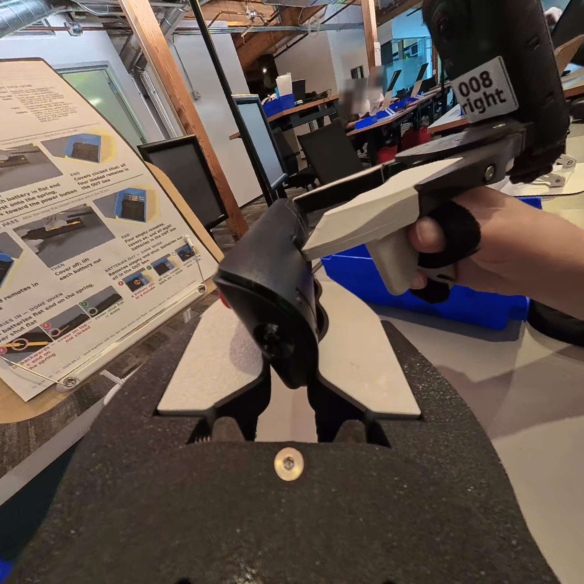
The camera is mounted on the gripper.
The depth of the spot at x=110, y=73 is 303.9 centimetres.
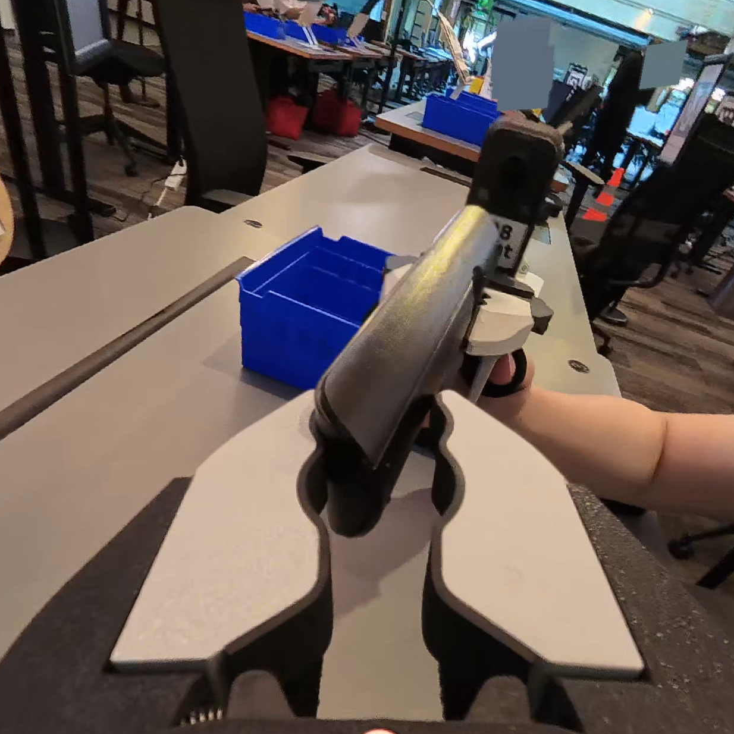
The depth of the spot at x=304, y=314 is 45.9 centimetres.
